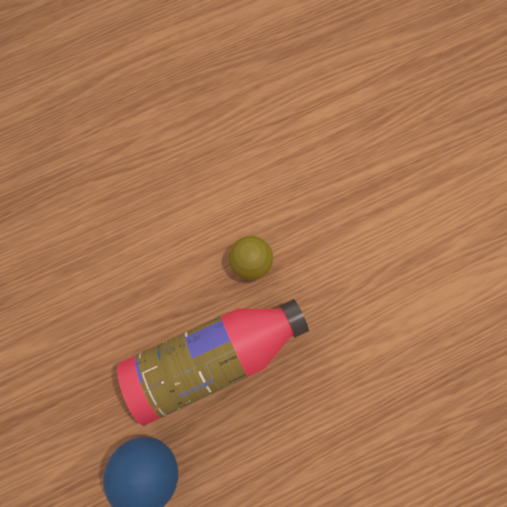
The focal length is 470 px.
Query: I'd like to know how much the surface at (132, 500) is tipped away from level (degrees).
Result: 25
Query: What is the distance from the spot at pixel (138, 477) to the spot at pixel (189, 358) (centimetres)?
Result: 9.0
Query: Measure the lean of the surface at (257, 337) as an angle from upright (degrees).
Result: 63
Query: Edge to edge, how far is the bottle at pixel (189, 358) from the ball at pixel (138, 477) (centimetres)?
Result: 0.8
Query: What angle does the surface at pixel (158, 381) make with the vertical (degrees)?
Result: 83
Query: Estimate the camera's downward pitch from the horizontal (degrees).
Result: 73
